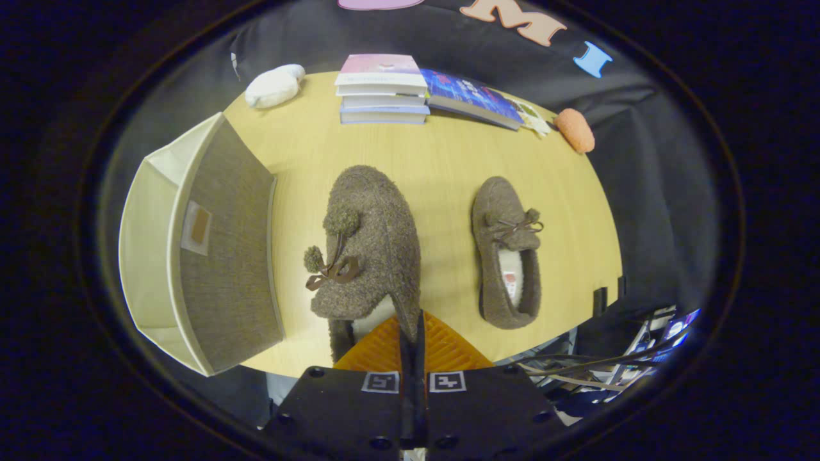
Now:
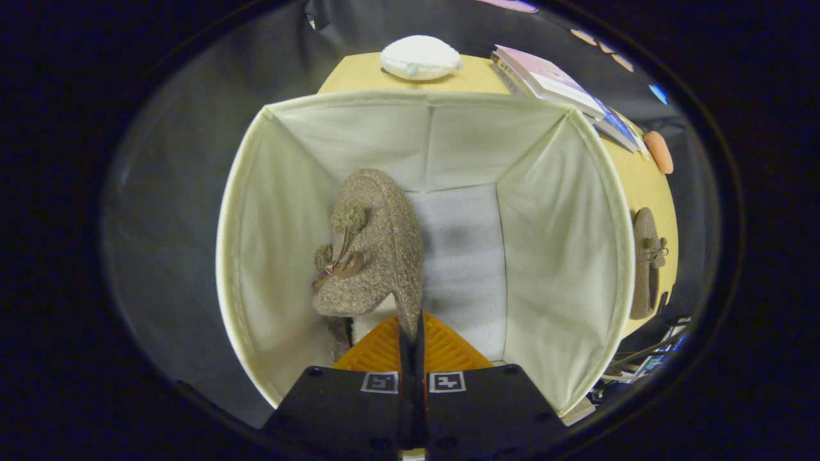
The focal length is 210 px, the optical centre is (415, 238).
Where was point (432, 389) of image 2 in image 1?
on the gripper
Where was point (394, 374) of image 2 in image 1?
on the gripper
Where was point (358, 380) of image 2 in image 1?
on the gripper
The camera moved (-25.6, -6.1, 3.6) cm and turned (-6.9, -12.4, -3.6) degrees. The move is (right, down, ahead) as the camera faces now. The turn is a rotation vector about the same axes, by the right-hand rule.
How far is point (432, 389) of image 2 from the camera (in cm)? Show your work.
In image 1: it moves with the camera, so can't triangulate
Depth ~ 5.7 cm
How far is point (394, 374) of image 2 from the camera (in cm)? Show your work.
In image 1: it moves with the camera, so can't triangulate
Depth ~ 6.7 cm
